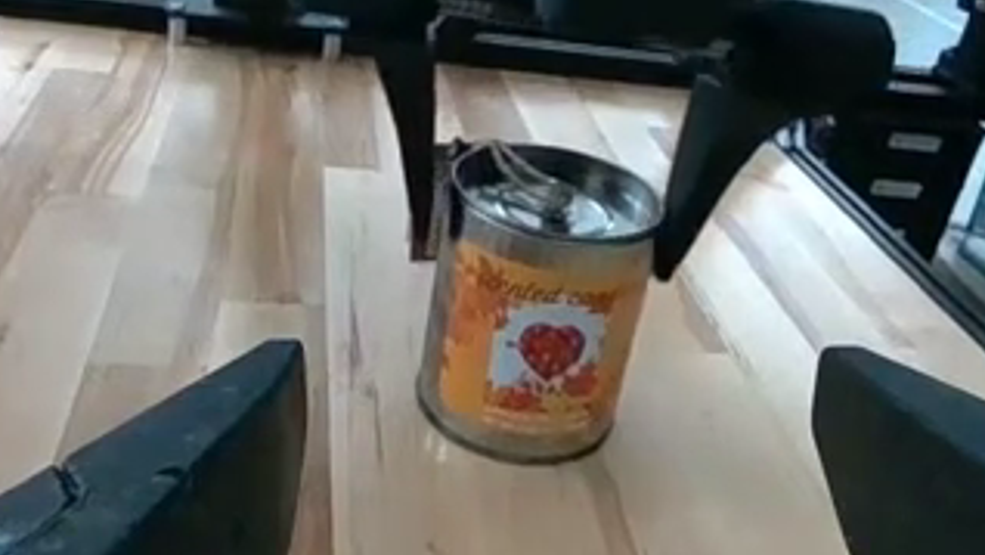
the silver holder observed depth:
33.3 centimetres.
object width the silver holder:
7.4 centimetres.
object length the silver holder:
11.4 centimetres.
